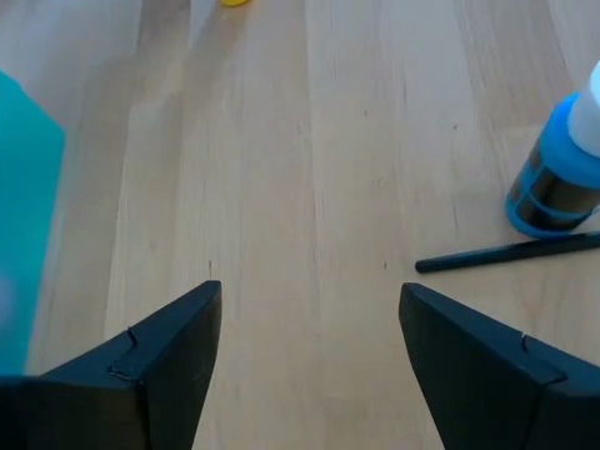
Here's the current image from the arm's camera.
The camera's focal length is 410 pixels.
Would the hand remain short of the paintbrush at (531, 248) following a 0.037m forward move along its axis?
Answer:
yes
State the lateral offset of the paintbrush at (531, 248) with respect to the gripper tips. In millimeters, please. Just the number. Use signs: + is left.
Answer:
-112
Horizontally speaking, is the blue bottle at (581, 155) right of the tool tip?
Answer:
yes
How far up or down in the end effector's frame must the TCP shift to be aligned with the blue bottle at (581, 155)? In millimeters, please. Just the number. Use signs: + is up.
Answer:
33
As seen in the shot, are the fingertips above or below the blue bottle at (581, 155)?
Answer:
below
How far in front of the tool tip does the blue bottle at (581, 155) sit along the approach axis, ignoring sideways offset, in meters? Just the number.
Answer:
0.034
